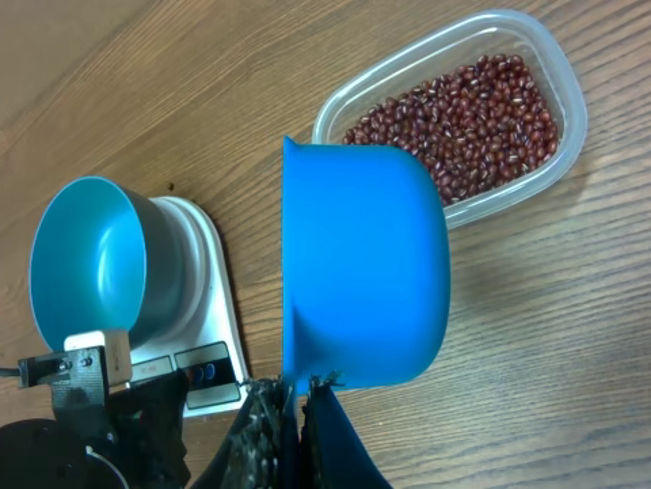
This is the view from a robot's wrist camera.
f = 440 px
From the camera, how far is the scale at column 206, row 306 (cm)? Use a full sentence.
In this image, the depth of the scale at column 206, row 306 is roughly 40.7 cm.

Between the beans at column 457, row 116 and the scale at column 206, row 306, how far is it (cm)? Use a full sentence.
Between the scale at column 206, row 306 and the beans at column 457, row 116, the distance is 26.9 cm.

How far away from the viewer does the tub at column 568, row 136 sit (cm)? Use a full sentence.
The distance between the lens and the tub at column 568, row 136 is 24.0 cm.

Checking: how far is the spot at pixel column 88, row 80 from the spot at pixel column 129, row 453 (cm)? Use a full sentence.
Measured in 3D, the distance from the spot at pixel column 88, row 80 to the spot at pixel column 129, row 453 is 47.7 cm.

The beans at column 457, row 116 or the bowl at column 91, row 265: which one is nearer the camera? Use a full sentence.
Of the bowl at column 91, row 265 and the beans at column 457, row 116, the one nearer the lens is the beans.

Tell me the distance between the camera and the spot at pixel column 356, row 136. Answer in cm. Use a full sentence.
Along the camera's viewing axis, the spot at pixel column 356, row 136 is 32.8 cm out.

Depth of the spot at pixel column 38, row 375 from the viewer (cm)? Use a full sentence.
From the lens, the spot at pixel column 38, row 375 is about 28.9 cm away.

Depth reading at the spot at pixel column 88, row 80 (cm)? Use a full sentence.
From the look of it, the spot at pixel column 88, row 80 is 56.0 cm from the camera.

